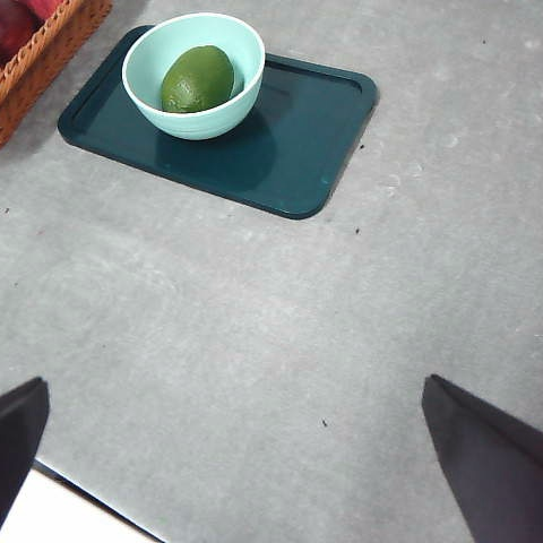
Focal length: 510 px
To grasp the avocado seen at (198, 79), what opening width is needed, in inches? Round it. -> 2 in.
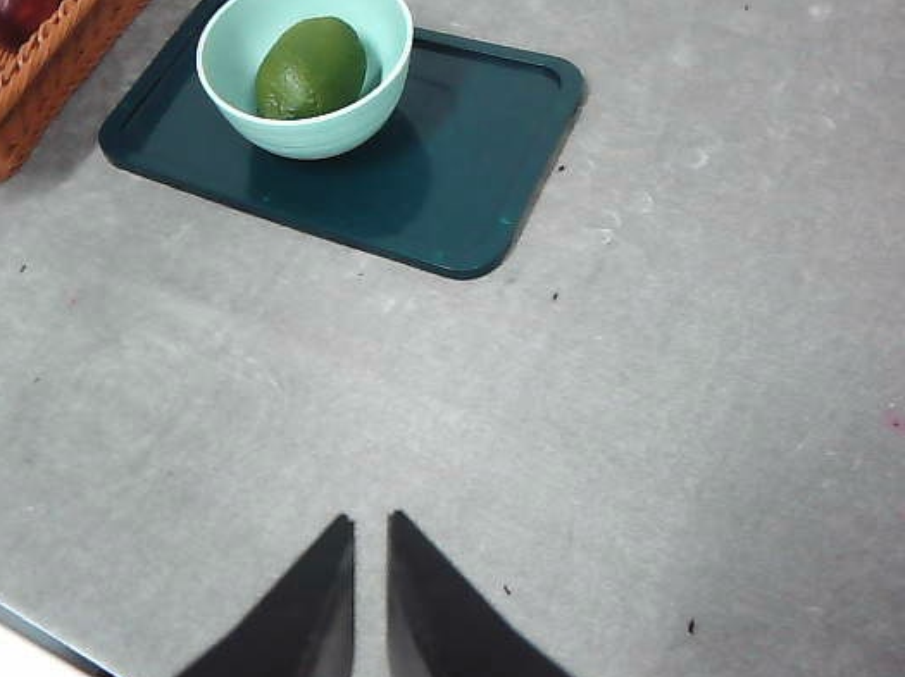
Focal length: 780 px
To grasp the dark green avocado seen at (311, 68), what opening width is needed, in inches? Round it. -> 2 in.
